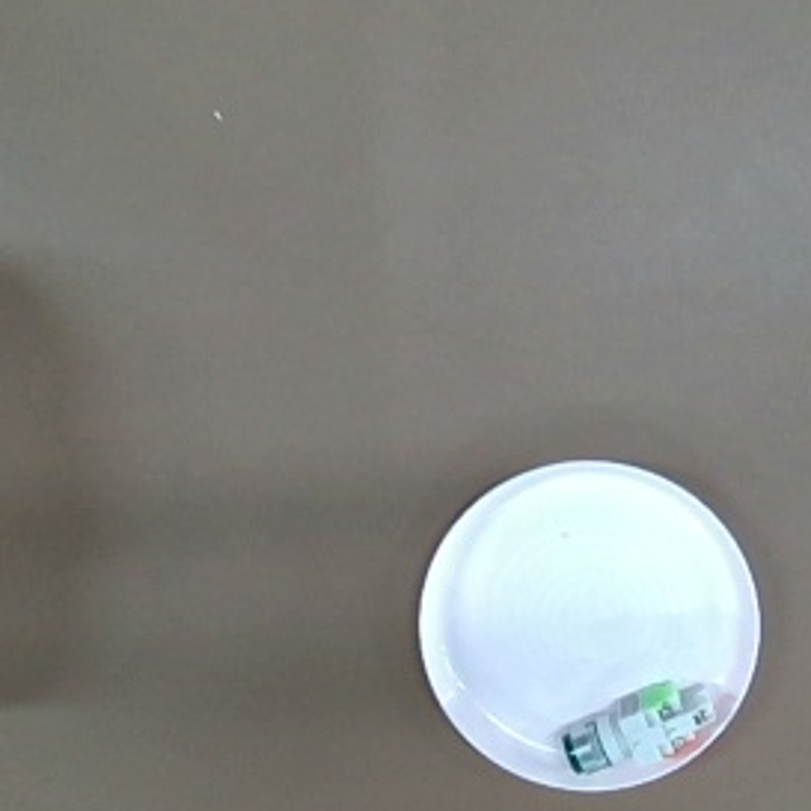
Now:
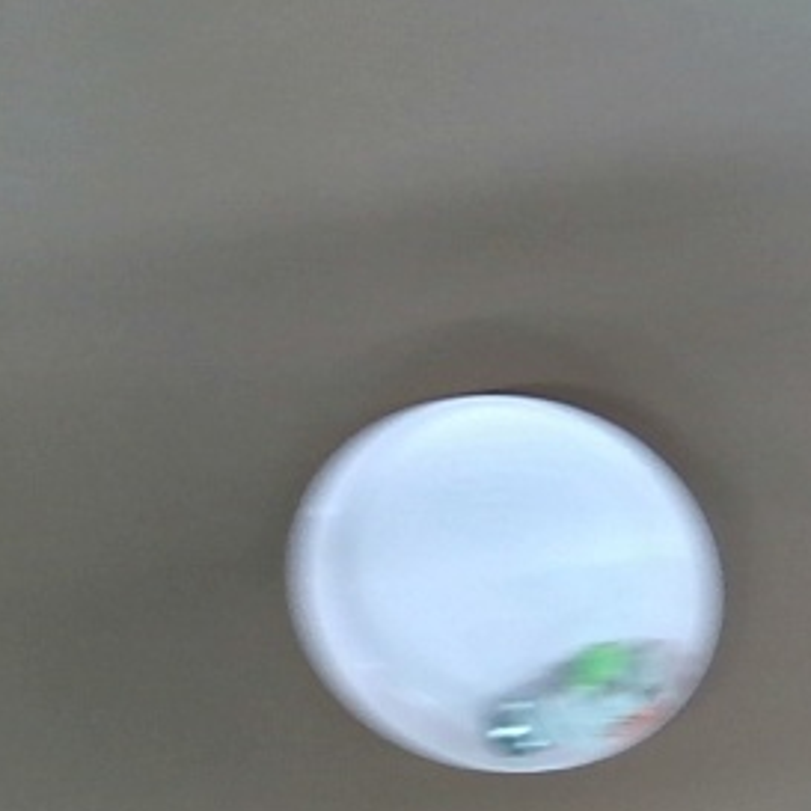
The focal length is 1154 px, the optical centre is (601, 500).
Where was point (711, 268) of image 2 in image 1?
[775, 384]
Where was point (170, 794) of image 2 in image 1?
[261, 801]
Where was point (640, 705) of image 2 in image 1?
[686, 732]
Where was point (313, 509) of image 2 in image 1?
[434, 551]
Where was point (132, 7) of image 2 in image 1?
[359, 149]
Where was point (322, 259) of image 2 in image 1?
[474, 350]
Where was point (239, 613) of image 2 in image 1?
[354, 637]
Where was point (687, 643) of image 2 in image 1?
[726, 686]
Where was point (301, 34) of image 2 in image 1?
[486, 182]
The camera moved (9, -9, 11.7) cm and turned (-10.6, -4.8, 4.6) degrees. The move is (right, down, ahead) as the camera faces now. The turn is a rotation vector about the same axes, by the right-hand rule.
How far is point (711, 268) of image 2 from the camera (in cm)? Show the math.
In image 1: (775, 384)
Lens distortion: small
With the camera's turn undone = (775, 384) rotated by (10.6, 4.8, -4.6) degrees = (865, 139)
Shift in x = 865 − 711 = 154 px
Pixels from centre = 865 − 601 = 264 px
Depth = (focal length × move right − pixels from centre × move ahead) ÷ shift = (1154 × 9 − 264 × 11.7) ÷ 154 = (10386 − 3088.8) ÷ 154 = 7297.2 ÷ 154 = 47.4 cm
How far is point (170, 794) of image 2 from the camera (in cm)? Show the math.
In image 1: (261, 801)
Lens distortion: small
With the camera's turn undone = (261, 801) rotated by (10.6, 4.8, -4.6) degrees = (388, 598)
Shift in x = 388 − 170 = 218 px
Pixels from centre = 388 − 601 = -213 px
Depth = (focal length × move right − pixels from centre × move ahead) ÷ shift = (1154 × 9 − (-213) × 11.7) ÷ 218 = (10386 − (-2492.1)) ÷ 218 = 12878.1 ÷ 218 = 59.1 cm
